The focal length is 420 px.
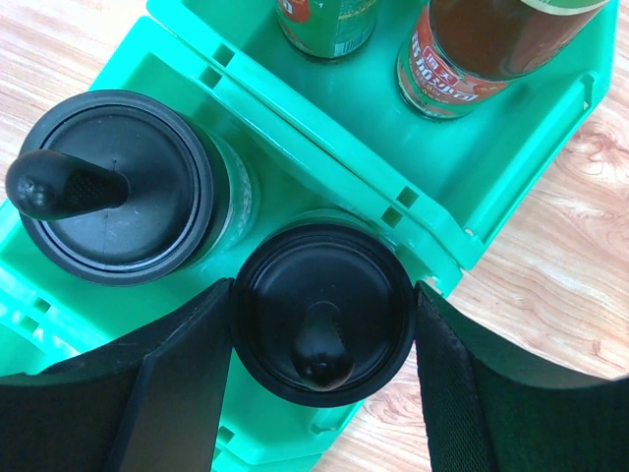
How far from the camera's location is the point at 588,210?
0.796 ft

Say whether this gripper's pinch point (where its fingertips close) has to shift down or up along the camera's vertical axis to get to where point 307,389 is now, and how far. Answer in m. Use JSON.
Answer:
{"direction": "down", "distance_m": 0.027}

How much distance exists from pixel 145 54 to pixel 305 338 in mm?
130

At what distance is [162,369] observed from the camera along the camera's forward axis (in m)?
0.071

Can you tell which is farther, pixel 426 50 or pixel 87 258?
pixel 426 50

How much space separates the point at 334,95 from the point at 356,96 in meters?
0.012

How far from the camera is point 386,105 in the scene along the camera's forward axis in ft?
0.779

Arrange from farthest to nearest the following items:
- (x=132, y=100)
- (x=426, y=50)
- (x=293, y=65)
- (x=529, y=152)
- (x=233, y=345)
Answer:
(x=293, y=65), (x=529, y=152), (x=426, y=50), (x=132, y=100), (x=233, y=345)

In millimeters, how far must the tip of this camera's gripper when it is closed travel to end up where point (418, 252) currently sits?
46

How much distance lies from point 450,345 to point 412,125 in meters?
0.178

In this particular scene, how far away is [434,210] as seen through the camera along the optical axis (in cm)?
16.6

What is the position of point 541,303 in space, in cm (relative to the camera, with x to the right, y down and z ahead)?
(13.8, 4.1, 24.8)

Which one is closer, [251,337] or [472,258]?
[251,337]

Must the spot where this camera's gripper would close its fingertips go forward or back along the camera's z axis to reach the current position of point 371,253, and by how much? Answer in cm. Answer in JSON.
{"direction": "back", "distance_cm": 2.4}

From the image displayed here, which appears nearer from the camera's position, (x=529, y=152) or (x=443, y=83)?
(x=443, y=83)

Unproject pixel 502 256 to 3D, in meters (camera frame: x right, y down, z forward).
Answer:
(0.113, 0.012, 0.246)

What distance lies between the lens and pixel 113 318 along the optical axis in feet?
0.598

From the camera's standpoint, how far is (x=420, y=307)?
12.8cm

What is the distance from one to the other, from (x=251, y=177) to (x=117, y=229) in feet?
0.288

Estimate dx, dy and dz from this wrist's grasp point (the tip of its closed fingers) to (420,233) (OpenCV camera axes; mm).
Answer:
(39, -20, 19)

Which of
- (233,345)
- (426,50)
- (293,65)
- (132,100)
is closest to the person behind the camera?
(233,345)

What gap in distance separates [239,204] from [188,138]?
0.043 meters

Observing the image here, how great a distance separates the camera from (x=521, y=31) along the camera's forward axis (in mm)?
123

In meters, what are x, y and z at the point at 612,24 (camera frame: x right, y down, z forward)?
(0.127, -0.090, 0.170)

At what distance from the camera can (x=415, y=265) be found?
0.194m

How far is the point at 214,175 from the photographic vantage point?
138mm

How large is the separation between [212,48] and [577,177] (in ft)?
0.701
